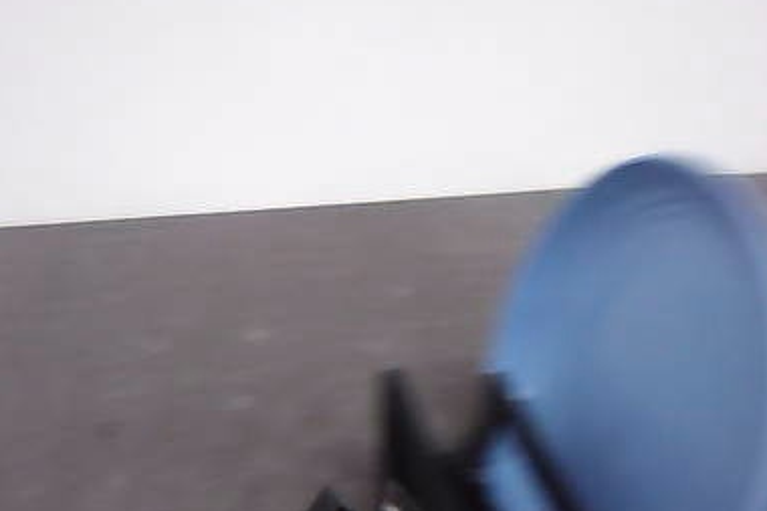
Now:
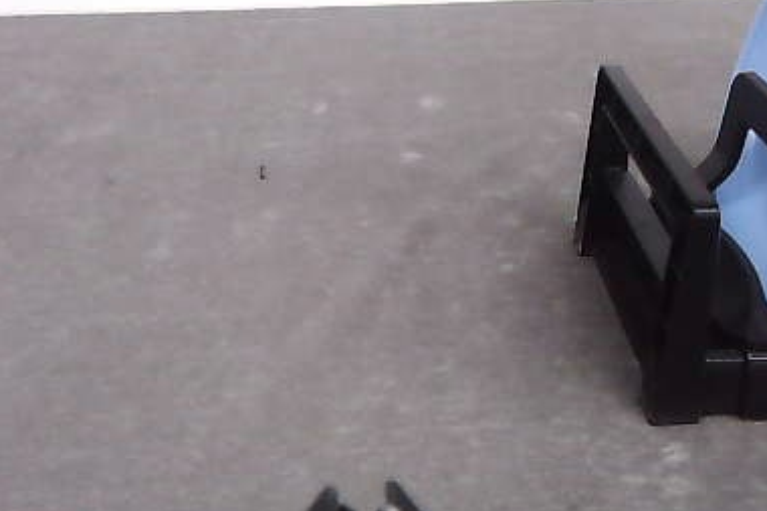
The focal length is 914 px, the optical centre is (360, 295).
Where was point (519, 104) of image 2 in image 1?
[334, 334]
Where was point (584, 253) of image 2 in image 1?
hidden
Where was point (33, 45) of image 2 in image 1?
out of view
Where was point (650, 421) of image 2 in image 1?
out of view
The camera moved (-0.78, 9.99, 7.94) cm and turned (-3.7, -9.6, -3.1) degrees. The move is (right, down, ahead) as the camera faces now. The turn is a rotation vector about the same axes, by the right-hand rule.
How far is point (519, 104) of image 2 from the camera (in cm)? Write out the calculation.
In image 1: (334, 334)
Lens distortion: small
Without the rotation = (334, 334) rotated by (3.7, 9.6, 3.1) degrees = (487, 278)
Shift in y = 278 - 104 = 174 px
Pixels from centre = 278 - 295 = -17 px
Depth = (focal length × move down - pixels from centre × move ahead) / shift = (914 × 9.99 - (-17) × 7.94) / 174 = (9130.86 - (-134.98)) / 174 = 9265.84 / 174 = 53.3 cm
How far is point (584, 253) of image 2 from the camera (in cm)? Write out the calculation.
In image 1: hidden, so can't triangulate
Depth ≈ 39.1 cm
